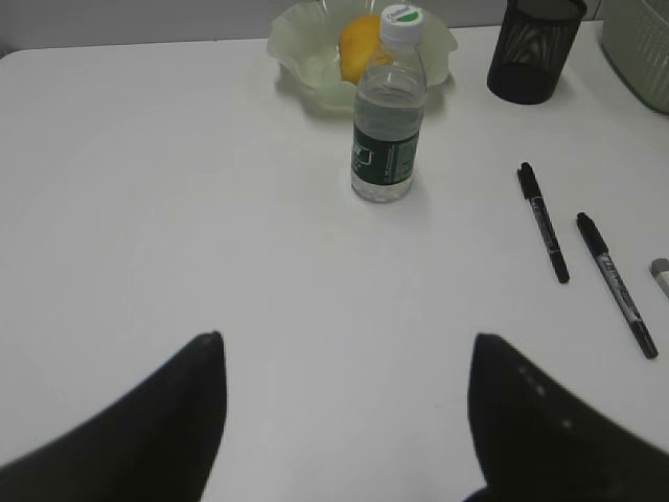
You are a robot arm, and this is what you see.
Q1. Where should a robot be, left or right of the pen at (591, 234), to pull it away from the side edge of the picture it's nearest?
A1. Left.

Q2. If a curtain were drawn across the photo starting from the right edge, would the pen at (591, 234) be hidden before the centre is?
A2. Yes.

